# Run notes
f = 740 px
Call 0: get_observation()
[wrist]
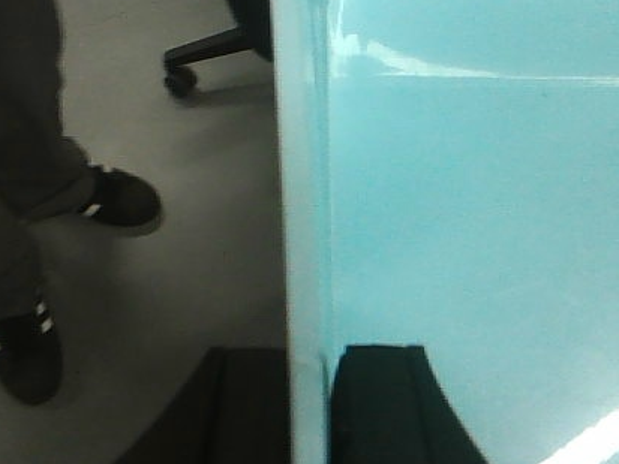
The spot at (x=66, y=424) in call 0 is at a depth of 1205 mm.
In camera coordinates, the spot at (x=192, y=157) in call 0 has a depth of 1426 mm.
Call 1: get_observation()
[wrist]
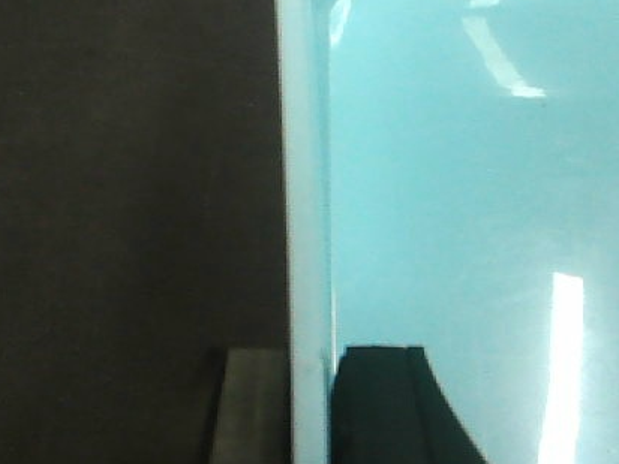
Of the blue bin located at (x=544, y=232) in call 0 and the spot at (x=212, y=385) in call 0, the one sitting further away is the blue bin located at (x=544, y=232) in call 0.
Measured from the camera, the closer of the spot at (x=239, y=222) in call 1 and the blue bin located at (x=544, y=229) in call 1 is the blue bin located at (x=544, y=229) in call 1.
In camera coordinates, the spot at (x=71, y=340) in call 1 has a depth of 465 mm.
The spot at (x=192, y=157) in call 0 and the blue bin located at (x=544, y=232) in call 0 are 1261 mm apart.
